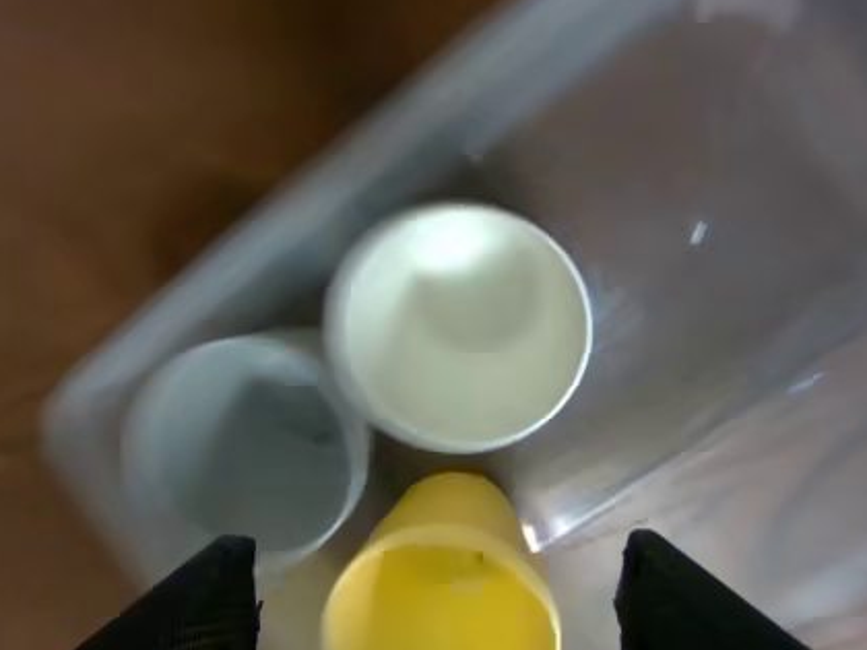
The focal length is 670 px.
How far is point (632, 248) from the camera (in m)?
0.279
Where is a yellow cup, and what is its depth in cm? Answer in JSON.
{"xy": [442, 615], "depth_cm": 24.4}
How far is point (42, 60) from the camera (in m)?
0.292
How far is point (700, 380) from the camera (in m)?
0.285
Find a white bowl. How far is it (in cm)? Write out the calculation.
Position in the image: (455, 300)
Opposite edges: (367, 235), (550, 418)
Span in pixels = sqrt((550 - 367)^2 + (418 - 235)^2) = 259 px
Physical span ≈ 7.7 cm
Depth = focal length * physical span / span in pixels = 670 * 7.7 / 259 = 19.9 cm
